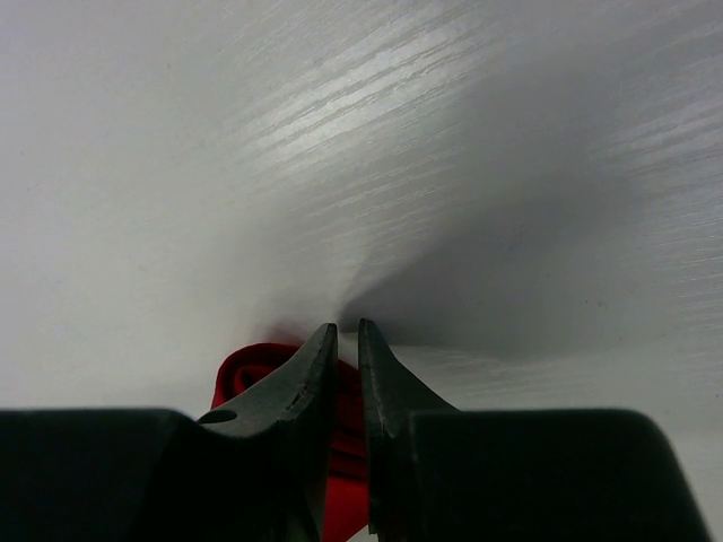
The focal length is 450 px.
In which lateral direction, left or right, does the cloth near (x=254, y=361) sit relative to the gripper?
left
